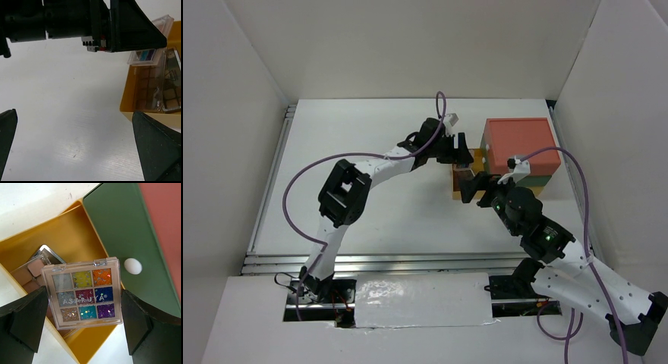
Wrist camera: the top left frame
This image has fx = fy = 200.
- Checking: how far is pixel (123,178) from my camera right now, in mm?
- Approximately 349 mm.
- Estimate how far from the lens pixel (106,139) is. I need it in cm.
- Approximately 39.0 cm.
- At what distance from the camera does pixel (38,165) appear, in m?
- The camera is 0.422 m from pixel (38,165).
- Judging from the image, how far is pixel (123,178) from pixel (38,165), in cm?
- Around 18.1 cm.
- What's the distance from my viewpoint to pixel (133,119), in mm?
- I'd estimate 150 mm.
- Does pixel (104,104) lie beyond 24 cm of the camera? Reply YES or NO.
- YES
